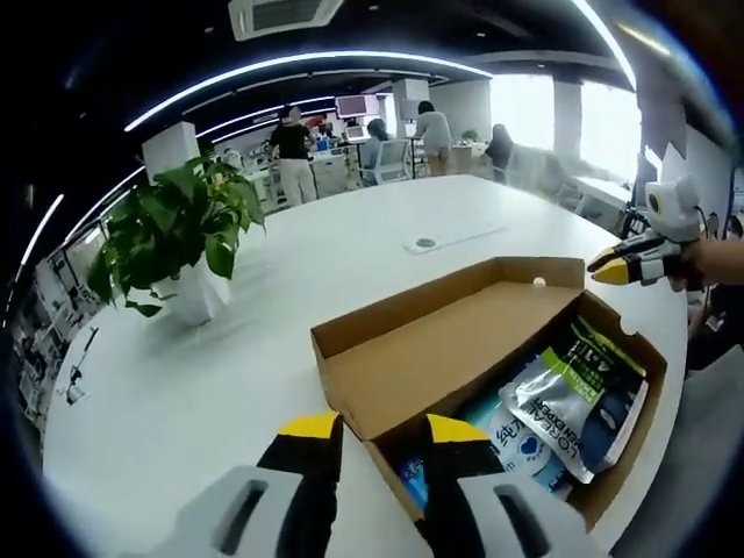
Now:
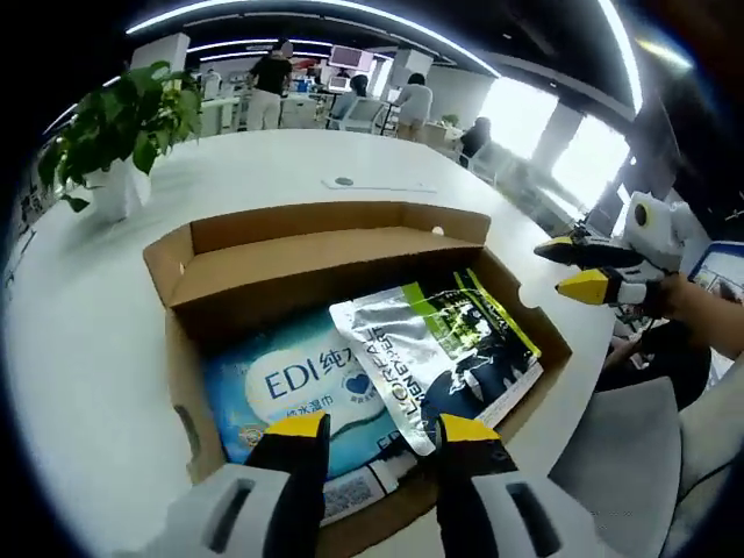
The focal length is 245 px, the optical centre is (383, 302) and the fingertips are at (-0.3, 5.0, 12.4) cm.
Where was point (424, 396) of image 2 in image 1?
[580, 440]
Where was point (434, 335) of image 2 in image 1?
[574, 388]
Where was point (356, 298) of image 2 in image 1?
[513, 378]
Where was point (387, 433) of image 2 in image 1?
[554, 475]
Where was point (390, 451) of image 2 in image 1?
[556, 487]
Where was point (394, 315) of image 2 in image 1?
[543, 382]
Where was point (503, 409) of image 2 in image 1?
[629, 430]
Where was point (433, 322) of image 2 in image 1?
[570, 378]
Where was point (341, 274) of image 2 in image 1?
[499, 365]
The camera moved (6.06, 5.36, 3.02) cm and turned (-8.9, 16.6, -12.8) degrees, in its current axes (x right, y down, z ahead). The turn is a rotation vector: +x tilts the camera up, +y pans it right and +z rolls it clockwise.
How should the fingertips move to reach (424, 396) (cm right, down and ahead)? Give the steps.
Match in image 1: (580, 440)
Lens distortion: too large to triangulate
Depth by eye ≈ 14.5 cm
Right of the camera ≈ 2.6 cm
Down from the camera ≈ 5.9 cm
From the fingertips = (right, down, depth) - fingertips = (2.6, 5.9, 14.5) - (-0.3, 5.0, 12.4) = (2.9, 0.9, 2.1) cm
Between the fingers? no
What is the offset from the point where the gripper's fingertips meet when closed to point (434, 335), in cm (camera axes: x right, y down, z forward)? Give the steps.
Match in image 1: (574, 388)
Lens distortion: too large to triangulate
Depth by eye ≈ 18.0 cm
Right of the camera = (x - centre x) × depth / focal length = (434 - 383) × 18.0 / 245 = 3.7 cm
Down from the camera = (y - centre y) × depth / focal length = (335 - 302) × 18.0 / 245 = 2.4 cm
From the fingertips = (right, down, depth) - fingertips = (3.7, 2.4, 18.0) - (-0.3, 5.0, 12.4) = (4.0, -2.6, 5.6) cm
Between the fingers? no
